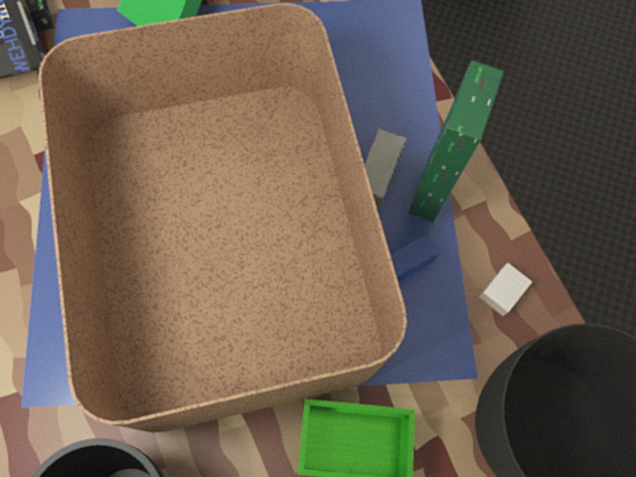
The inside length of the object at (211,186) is 31.1 cm.
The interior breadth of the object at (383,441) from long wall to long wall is 4.8 cm.
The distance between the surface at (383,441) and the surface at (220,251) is 22.4 cm.
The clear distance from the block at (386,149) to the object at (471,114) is 2.7 cm.
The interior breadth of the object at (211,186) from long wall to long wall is 23.2 cm.
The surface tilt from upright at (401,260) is 90 deg.
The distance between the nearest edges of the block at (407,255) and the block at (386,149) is 4.9 cm.
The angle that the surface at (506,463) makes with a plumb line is 1 deg.
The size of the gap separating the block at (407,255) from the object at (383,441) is 11.3 cm.
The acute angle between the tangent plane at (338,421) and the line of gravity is 90 deg.
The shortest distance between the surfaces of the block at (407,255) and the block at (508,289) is 5.2 cm.
